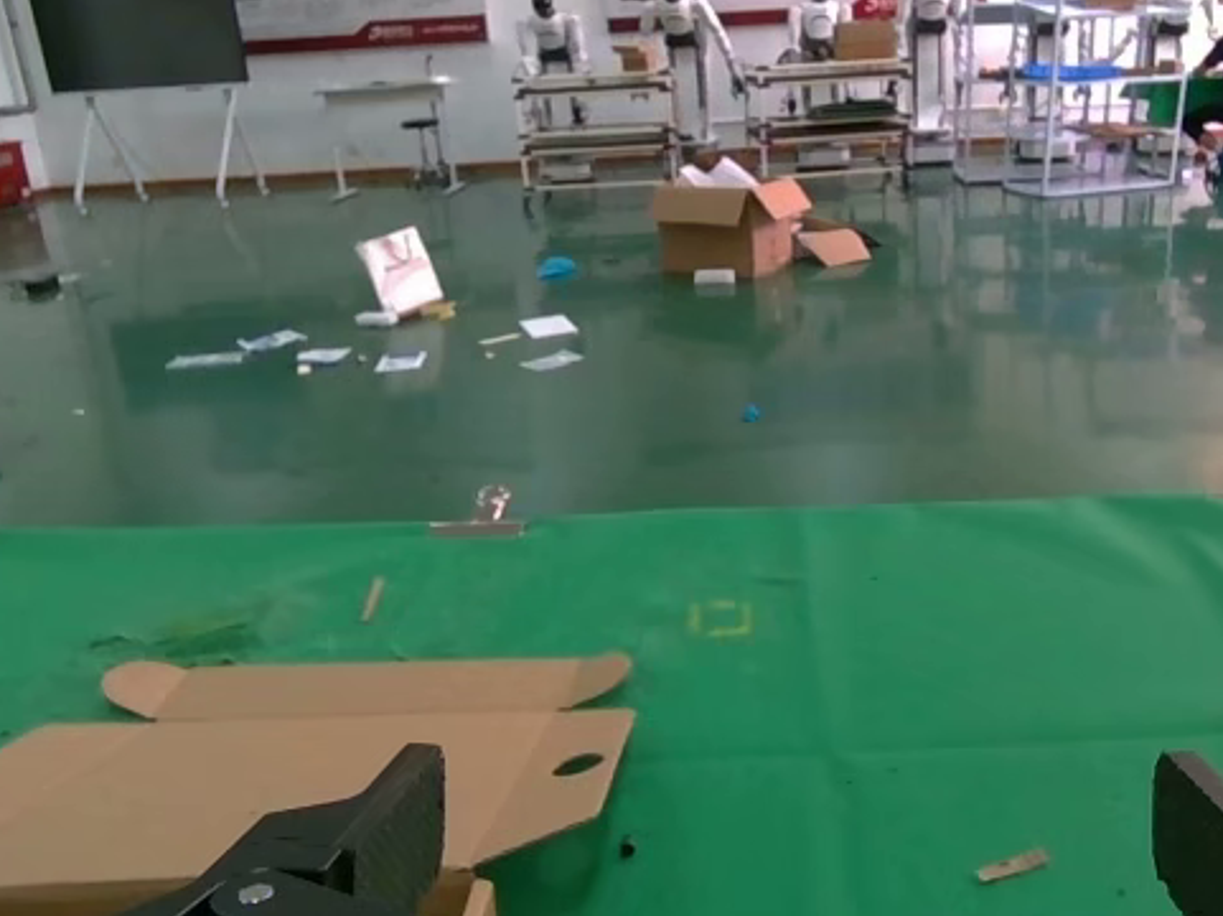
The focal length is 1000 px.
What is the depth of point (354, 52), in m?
6.407
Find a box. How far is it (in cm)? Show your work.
Position in the image: (715, 227)
Endpoints: (660, 233), (792, 227)
Size in pixels = sqrt((792 - 660)^2 + (233 - 227)^2) = 132 px
True size ≈ 58.3 cm
Depth = focal length * true size / size in pixels = 1000 * 58.3 / 132 = 441.7 cm
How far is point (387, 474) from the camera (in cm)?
279.2
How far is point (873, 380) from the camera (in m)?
3.422
